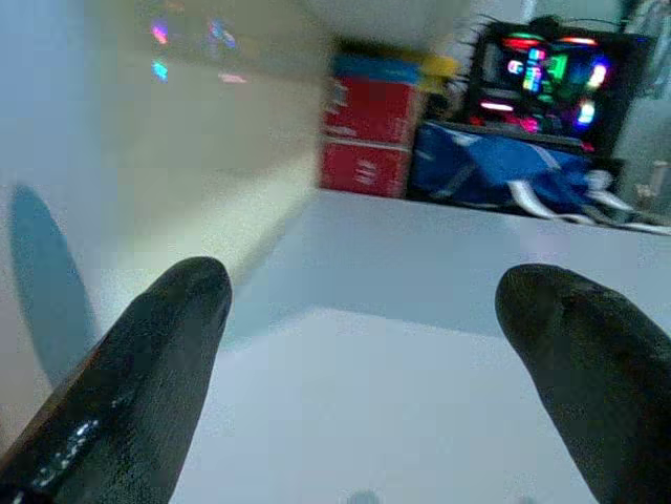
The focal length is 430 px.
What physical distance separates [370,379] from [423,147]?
2.321 feet

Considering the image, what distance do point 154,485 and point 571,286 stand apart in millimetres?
81

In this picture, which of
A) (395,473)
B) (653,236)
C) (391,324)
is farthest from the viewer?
(653,236)

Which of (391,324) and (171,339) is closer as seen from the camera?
(171,339)

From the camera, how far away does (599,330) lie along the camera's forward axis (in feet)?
0.23

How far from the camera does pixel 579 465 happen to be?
0.08 metres

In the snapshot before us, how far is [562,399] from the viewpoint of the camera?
81mm

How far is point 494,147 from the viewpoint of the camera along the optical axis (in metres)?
0.88

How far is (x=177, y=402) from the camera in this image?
7.2 cm

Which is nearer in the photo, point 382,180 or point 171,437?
point 171,437

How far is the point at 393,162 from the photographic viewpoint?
816 mm

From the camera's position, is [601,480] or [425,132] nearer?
[601,480]

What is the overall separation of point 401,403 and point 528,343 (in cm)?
19.3

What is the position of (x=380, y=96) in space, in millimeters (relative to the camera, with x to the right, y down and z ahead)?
(85, -281, 787)

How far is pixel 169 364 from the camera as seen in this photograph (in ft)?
0.22

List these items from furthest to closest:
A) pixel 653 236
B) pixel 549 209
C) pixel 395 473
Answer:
1. pixel 549 209
2. pixel 653 236
3. pixel 395 473

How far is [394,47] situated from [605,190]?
2.026 ft

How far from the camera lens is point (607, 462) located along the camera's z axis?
0.07 metres

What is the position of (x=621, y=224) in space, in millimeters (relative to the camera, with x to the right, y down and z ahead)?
(596, -51, 882)

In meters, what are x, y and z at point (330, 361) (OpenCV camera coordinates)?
(-0.002, 0.081, 0.305)

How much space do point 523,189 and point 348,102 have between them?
0.40 metres

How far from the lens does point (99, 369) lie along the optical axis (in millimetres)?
61
